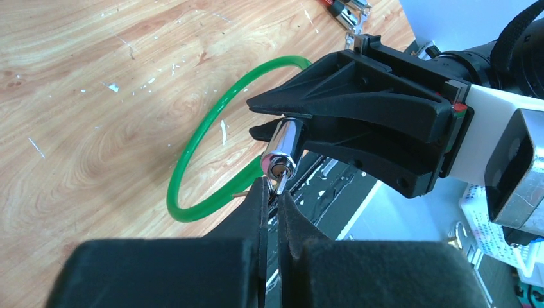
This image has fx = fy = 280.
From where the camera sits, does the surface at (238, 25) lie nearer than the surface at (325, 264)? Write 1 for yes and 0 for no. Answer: 0
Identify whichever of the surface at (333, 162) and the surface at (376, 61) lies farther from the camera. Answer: the surface at (333, 162)
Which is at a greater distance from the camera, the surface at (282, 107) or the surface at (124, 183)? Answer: the surface at (124, 183)
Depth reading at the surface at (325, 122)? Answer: 7.2 in
